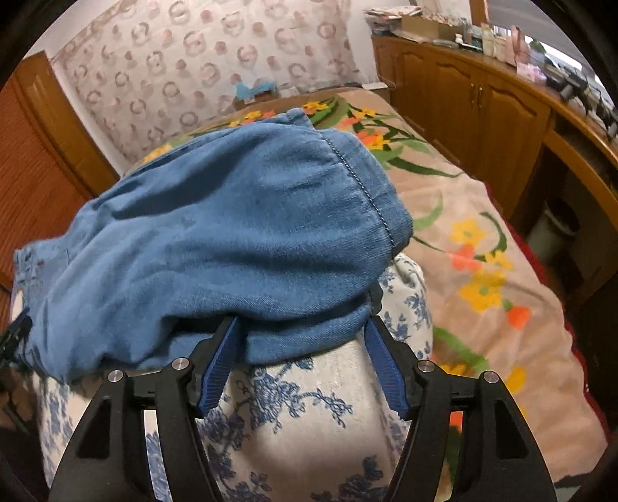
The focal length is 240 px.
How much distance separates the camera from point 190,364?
2.77 inches

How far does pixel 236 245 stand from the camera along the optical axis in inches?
4.85

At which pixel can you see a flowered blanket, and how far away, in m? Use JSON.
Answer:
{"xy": [475, 247], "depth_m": 0.367}

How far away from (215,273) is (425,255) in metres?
0.371

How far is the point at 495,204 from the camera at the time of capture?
837 mm

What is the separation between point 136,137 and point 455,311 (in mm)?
2282

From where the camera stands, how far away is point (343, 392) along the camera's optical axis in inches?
3.88

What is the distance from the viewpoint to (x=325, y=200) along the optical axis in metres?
0.116

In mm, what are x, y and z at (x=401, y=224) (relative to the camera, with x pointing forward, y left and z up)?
(109, -48, 15)

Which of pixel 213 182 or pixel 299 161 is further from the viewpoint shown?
pixel 213 182

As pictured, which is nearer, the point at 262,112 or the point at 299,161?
the point at 299,161

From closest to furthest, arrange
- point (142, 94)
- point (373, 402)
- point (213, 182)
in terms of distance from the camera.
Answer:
point (373, 402), point (213, 182), point (142, 94)

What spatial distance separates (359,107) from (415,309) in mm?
835

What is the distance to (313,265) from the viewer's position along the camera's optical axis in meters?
0.111

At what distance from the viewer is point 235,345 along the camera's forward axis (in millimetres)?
102

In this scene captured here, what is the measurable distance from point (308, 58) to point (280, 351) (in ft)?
6.176

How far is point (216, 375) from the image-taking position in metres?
0.075

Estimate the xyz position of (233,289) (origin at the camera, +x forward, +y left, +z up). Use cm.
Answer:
(11.5, 3.4, -1.7)
